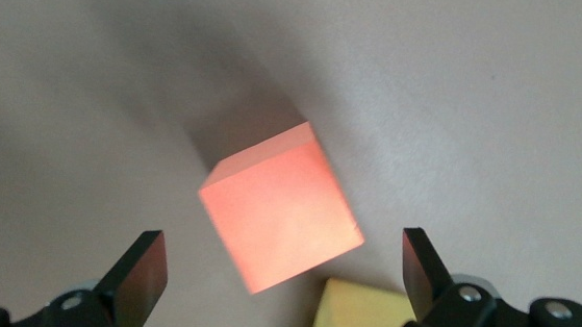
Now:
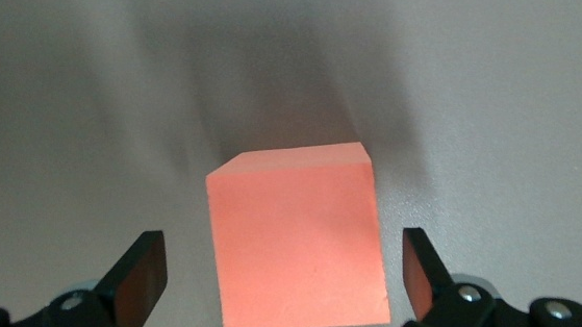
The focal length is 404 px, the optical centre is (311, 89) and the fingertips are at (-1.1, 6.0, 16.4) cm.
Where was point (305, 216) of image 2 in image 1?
[280, 192]
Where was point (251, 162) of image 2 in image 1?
[230, 168]
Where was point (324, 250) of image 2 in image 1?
[301, 211]
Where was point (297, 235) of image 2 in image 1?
[279, 208]
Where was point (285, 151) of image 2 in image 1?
[254, 149]
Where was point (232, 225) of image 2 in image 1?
[230, 218]
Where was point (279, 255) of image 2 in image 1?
[271, 226]
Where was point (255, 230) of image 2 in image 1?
[248, 215]
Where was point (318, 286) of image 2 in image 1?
[306, 238]
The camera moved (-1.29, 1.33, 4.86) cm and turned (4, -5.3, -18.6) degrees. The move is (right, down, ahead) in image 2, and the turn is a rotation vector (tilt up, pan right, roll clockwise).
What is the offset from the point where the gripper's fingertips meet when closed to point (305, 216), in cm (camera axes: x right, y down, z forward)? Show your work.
Same point in image 1: (280, 192)
Lens distortion: small
With the camera's turn undone = (280, 192) rotated by (-4, 5.3, 18.6) degrees = (280, 212)
Shift in x = 280 - 305 = -25 px
Pixels from centre = 280 - 311 = -31 px
Depth = (focal length * move right - pixels from centre * move ahead) / shift = (404 * (-1.29) - (-31) * 4.86) / (-25) = (-521.16 - (-150.66)) / (-25) = -370.5 / (-25) = 14.8 cm
Right of the camera = (x - centre x) * depth / focal length = (305 - 311) * 14.8 / 404 = -0.2 cm
Down from the camera = (y - centre y) * depth / focal length = (216 - 89) * 14.8 / 404 = 4.7 cm
Offset = (right, down, depth) - fingertips = (-0.2, 4.7, 14.8) - (-1.1, 6.0, 16.4) = (0.9, -1.3, -1.6) cm
Would the fingertips close on that exact spot? maybe
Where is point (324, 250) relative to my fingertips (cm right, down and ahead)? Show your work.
Same point in image 1: (301, 211)
Lens distortion: small
With the camera's turn undone = (301, 211) rotated by (-4, 5.3, 18.6) degrees = (294, 238)
Shift in x = 294 - 324 = -30 px
Pixels from centre = 294 - 311 = -17 px
Depth = (focal length * move right - pixels from centre * move ahead) / shift = (404 * (-1.29) - (-17) * 4.86) / (-30) = (-521.16 - (-82.62)) / (-30) = -438.54 / (-30) = 14.6 cm
Right of the camera = (x - centre x) * depth / focal length = (324 - 311) * 14.6 / 404 = 0.5 cm
Down from the camera = (y - centre y) * depth / focal length = (250 - 89) * 14.6 / 404 = 5.8 cm
Offset = (right, down, depth) - fingertips = (0.5, 5.8, 14.6) - (-1.1, 6.0, 16.4) = (1.6, -0.2, -1.8) cm
Would the fingertips close on that exact spot? yes
